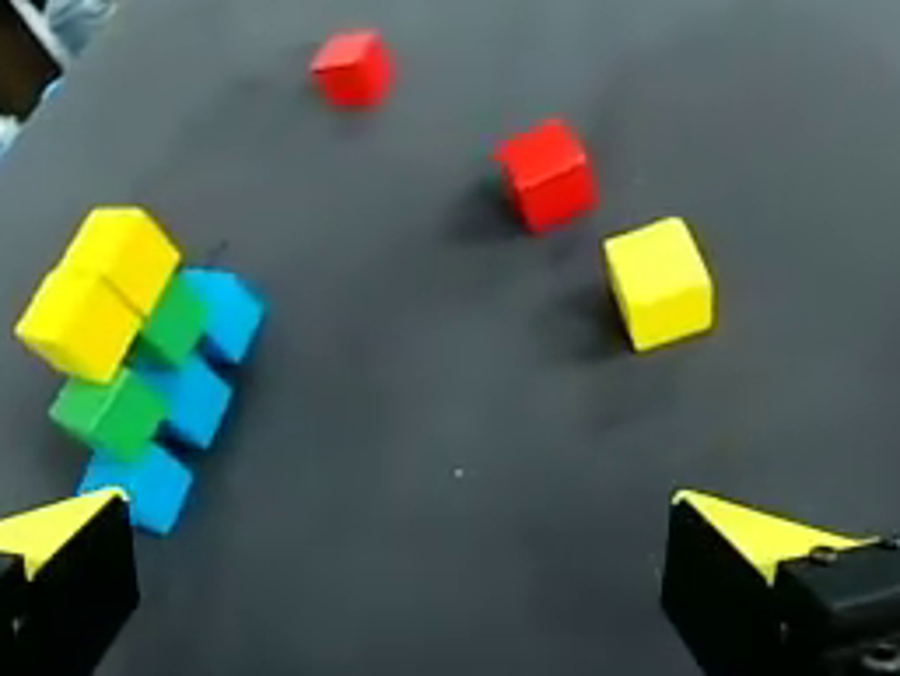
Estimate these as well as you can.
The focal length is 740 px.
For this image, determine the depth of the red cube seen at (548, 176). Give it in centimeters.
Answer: approx. 29.1 centimeters
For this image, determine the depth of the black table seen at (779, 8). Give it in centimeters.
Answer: approx. 34.7 centimeters
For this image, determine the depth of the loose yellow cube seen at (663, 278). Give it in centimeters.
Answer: approx. 23.9 centimeters
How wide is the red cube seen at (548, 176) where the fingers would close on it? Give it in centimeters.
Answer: approx. 3.6 centimeters
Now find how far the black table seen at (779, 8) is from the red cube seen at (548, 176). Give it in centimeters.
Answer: approx. 18.5 centimeters
